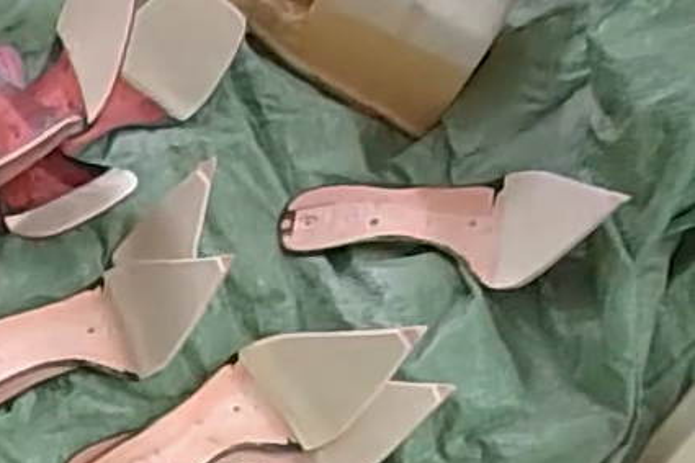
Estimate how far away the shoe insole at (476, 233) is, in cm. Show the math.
Edge pixels: (279, 223), (629, 198)
Physical span ≈ 22.1 cm
Apparent span = √((629 - 279)² + (223 - 198)²) = 351 px
Focal length ≈ 990 px
Depth = focal length · physical span / apparent span = 990 · 22.1 / 351 = 62.3 cm
